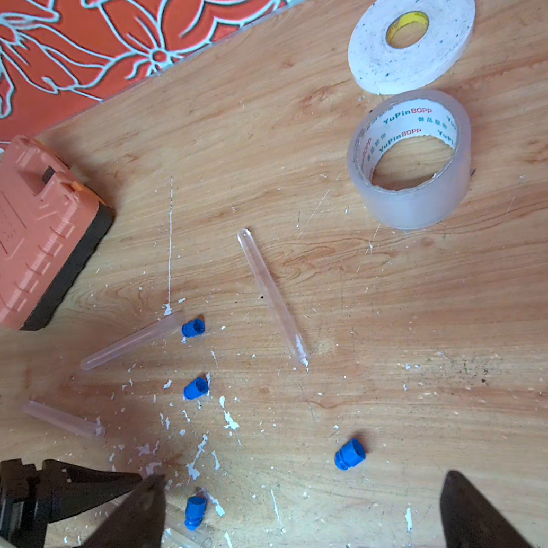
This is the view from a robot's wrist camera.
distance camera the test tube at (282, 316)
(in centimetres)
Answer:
33.1 centimetres.
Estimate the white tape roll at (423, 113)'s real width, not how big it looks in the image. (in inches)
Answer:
3.7 inches.
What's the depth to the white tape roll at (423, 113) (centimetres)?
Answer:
29.7 centimetres.
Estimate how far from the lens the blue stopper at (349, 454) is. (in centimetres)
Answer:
26.2 centimetres.
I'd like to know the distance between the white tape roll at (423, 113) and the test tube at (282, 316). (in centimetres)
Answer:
20.3 centimetres.
